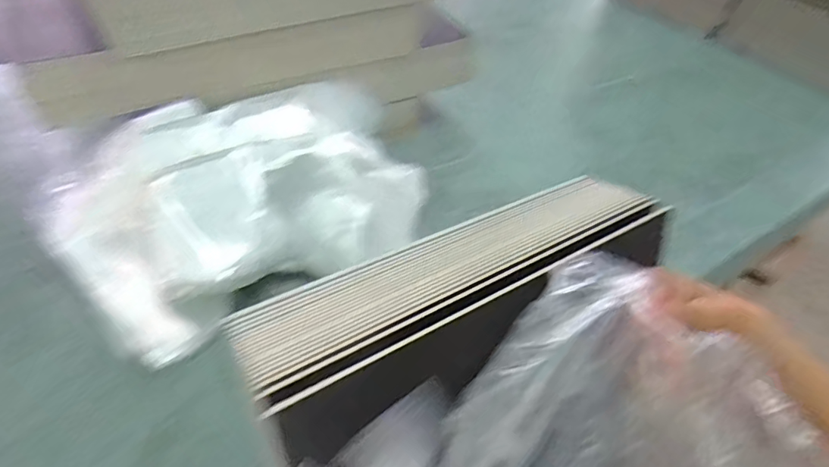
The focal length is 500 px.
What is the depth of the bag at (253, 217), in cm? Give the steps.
Edge pixels: (68, 271), (381, 111)
Real span ~ 32.2 cm
Span in the image = sqrt((381 - 68)**2 + (271 - 111)**2) = 352 px
Distance from the camera = focal length * real span / span in the image = 500 * 32.2 / 352 = 45.7 cm
